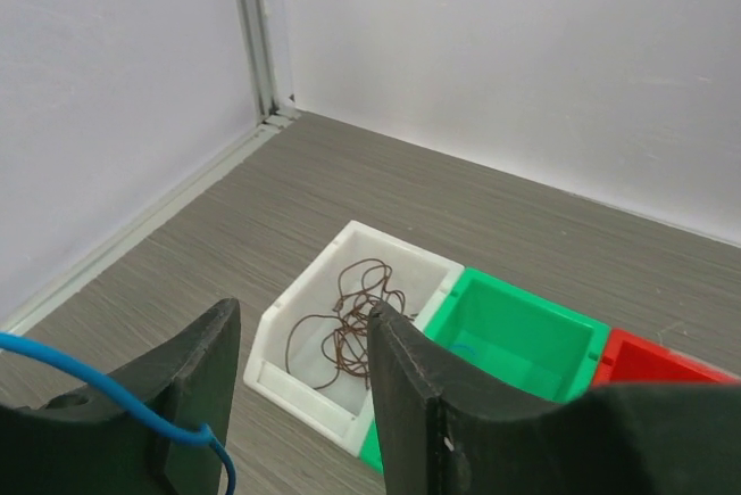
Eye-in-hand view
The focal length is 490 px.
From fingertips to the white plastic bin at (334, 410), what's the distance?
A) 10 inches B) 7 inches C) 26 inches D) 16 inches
A) 10 inches
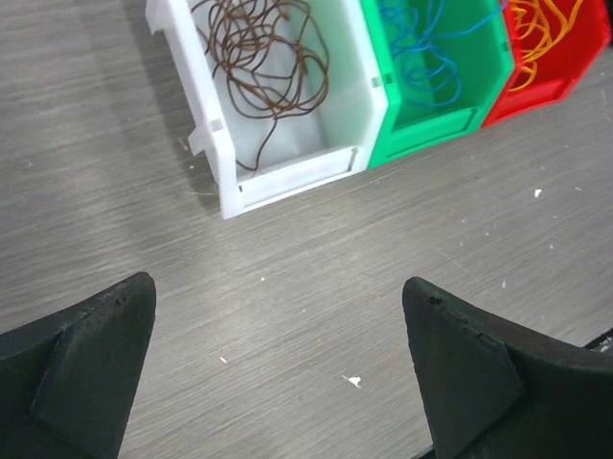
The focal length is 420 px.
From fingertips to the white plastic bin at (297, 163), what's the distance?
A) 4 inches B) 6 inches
B) 6 inches
